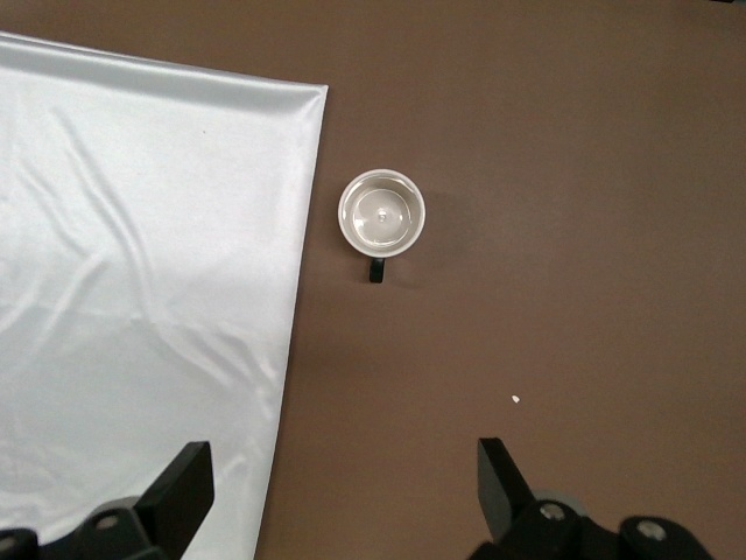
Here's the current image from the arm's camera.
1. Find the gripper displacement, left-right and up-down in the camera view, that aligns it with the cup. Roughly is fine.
2 centimeters right / 11 centimeters up.
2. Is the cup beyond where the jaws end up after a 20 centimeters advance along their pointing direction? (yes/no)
Yes.
